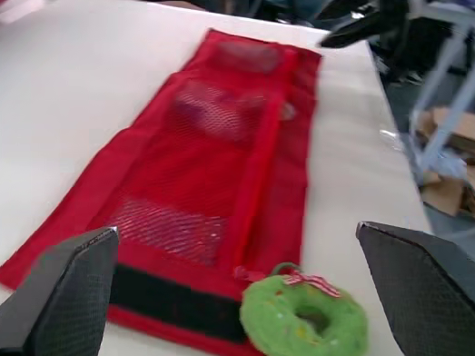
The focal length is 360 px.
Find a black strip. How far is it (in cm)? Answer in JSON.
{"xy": [177, 301], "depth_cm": 20.7}
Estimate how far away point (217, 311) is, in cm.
20.7
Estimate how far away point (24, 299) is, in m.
0.064
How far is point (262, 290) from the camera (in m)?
0.202
